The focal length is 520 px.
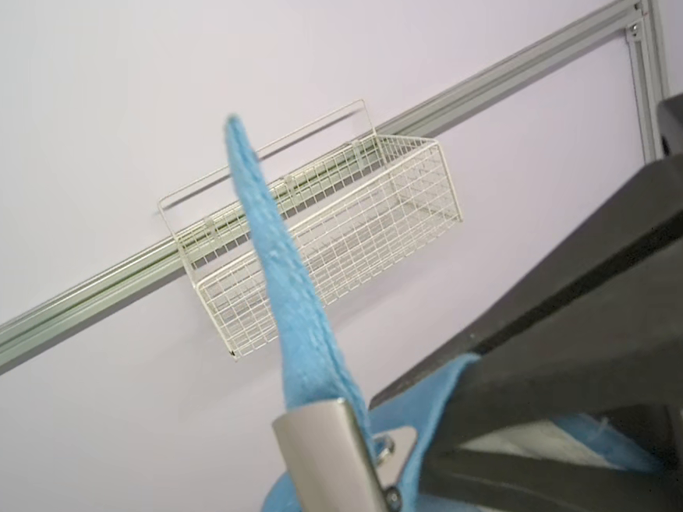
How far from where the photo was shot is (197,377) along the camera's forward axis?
0.637 m

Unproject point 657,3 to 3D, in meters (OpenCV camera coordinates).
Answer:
(0.436, -0.324, 0.751)

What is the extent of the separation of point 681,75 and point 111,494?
3.050 ft

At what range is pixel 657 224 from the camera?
0.087 m

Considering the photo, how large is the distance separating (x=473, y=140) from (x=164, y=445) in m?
0.546

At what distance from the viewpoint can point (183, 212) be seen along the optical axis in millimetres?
586

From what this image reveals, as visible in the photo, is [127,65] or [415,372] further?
[127,65]

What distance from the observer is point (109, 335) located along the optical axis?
587mm

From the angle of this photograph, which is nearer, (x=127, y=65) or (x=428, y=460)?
(x=428, y=460)

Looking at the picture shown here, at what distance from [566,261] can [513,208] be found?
2.312 ft

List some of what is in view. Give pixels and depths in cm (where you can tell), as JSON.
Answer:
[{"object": "buckle", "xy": [334, 474], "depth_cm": 7.8}, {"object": "cloth strap", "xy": [280, 256]}]

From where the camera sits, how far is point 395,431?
10.4 centimetres

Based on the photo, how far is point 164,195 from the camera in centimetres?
57.5

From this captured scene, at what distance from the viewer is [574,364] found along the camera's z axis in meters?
0.081

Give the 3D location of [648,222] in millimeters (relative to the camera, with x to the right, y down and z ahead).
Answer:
(51, -5, 89)

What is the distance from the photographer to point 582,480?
0.101m

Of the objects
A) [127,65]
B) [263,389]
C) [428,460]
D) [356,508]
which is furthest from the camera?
[263,389]

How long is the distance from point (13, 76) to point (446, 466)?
553 mm
